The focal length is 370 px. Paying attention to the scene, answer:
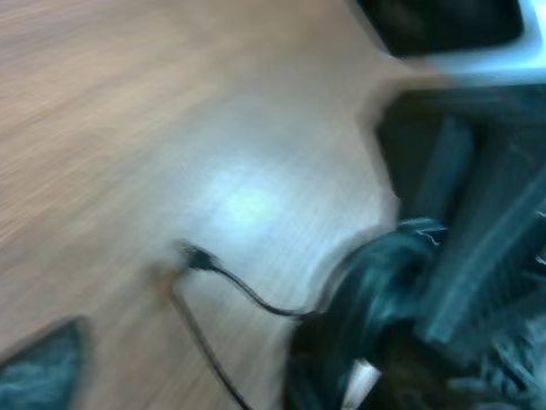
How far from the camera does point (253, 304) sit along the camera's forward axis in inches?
10.55

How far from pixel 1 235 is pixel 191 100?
0.18 metres

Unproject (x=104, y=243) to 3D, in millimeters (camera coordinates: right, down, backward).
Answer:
(-108, 24, -227)

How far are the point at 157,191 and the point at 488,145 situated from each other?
0.697ft

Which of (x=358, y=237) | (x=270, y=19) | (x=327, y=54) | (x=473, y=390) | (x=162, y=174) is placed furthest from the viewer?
(x=327, y=54)

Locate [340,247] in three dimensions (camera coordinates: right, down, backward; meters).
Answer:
(0.061, 0.039, -0.342)

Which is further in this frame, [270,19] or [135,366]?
[270,19]

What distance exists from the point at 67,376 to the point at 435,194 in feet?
0.36

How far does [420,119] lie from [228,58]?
28.1cm

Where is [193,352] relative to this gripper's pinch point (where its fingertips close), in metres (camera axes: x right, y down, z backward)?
(-0.042, 0.060, -0.136)

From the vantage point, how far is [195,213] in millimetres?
273

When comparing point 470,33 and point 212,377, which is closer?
point 470,33

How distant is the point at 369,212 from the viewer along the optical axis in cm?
38.5

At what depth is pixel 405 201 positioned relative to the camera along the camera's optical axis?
11.9 cm

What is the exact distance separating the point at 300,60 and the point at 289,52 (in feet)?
0.05

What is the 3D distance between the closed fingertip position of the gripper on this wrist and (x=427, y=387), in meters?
0.04

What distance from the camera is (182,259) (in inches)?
9.94

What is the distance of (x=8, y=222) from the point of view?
0.663ft

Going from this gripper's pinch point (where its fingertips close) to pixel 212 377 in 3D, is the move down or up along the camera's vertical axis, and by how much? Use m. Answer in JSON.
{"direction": "down", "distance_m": 0.075}

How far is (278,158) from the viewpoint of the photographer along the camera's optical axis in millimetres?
345

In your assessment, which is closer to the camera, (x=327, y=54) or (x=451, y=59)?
(x=451, y=59)

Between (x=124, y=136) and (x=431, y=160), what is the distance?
0.22 m

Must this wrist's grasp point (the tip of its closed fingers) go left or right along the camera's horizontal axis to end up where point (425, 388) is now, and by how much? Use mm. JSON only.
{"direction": "right", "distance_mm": 42}

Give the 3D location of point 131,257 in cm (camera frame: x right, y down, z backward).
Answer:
(-9.2, 3.4, -23.3)

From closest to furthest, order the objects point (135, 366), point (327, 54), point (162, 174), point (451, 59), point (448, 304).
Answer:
point (448, 304) < point (451, 59) < point (135, 366) < point (162, 174) < point (327, 54)

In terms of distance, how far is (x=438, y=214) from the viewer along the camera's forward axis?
109mm

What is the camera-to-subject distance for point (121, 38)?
304 millimetres
